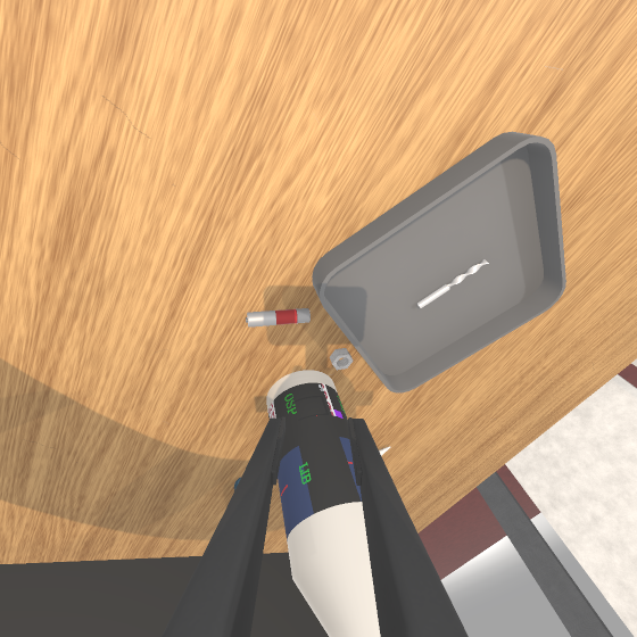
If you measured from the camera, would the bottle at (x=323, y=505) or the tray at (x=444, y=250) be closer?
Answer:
bottle
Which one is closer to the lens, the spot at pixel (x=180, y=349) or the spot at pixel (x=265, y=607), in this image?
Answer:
spot at pixel (x=180, y=349)
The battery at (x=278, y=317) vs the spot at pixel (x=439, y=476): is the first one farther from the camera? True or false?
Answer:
False.
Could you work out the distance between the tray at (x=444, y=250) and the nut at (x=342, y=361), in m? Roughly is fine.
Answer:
0.12
